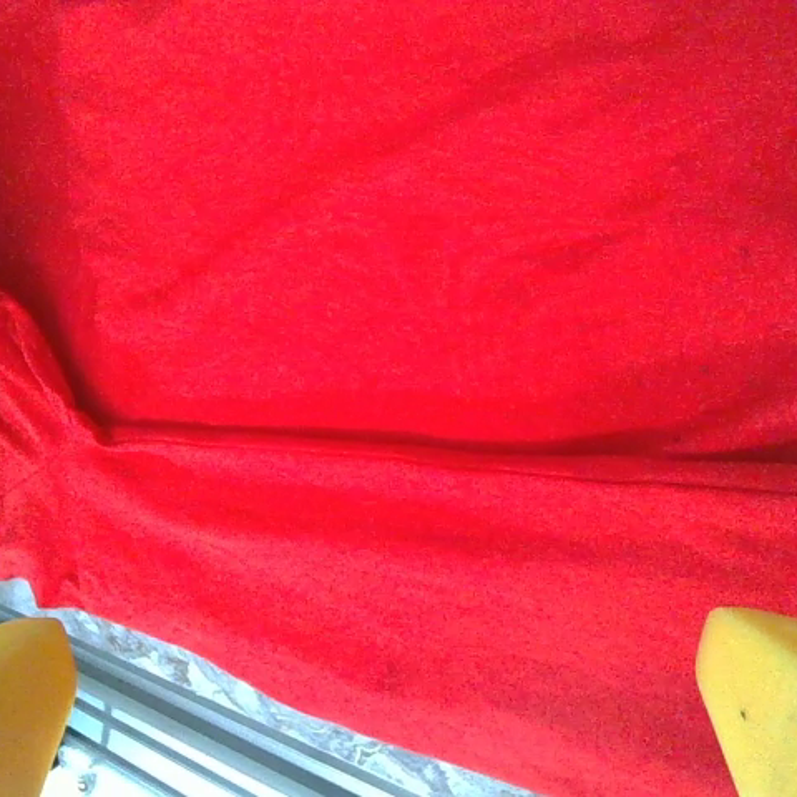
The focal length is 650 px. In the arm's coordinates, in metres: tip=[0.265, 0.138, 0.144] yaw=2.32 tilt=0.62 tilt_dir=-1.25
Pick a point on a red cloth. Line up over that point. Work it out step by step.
Red cloth: at (430, 349)
Where the gripper would land: (613, 441)
Gap right in the picture ≈ -0.062 m
Gap up in the picture ≈ 0.025 m
Picture right, in the arm's axes = (cos(yaw), sin(yaw)) = (cos(2.32), sin(2.32)) = (-0.681, 0.732)
Picture up, in the arm's axes = (-sin(yaw), cos(yaw)) = (-0.732, -0.681)
Move = gap right * picture right + gap up * picture up = -0.062 * (-0.681, 0.732) + 0.025 * (-0.732, -0.681) = (0.024, -0.062) m
Goal = tip + move = (0.265, 0.138) + (0.024, -0.062) = (0.289, 0.076) m
Distance to move = sqrt(0.024^2 + (-0.062)^2) = 0.066 m
Lined up before the move (within 0.02 m)? 0.066 >= 0.02, so no
